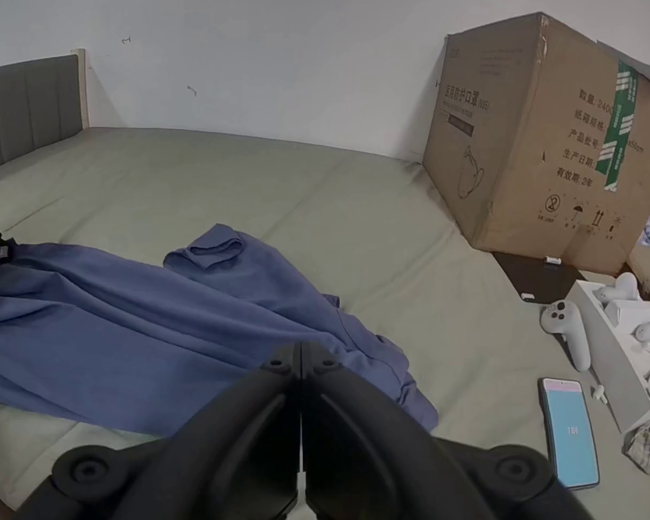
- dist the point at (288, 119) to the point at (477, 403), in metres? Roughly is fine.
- 1.06 m
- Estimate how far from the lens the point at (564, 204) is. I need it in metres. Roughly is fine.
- 0.53 m
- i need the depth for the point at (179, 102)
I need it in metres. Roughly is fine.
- 1.02 m
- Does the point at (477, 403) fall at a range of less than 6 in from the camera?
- no
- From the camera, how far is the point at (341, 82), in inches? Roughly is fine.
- 38 in
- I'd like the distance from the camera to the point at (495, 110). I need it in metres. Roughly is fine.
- 0.55 m
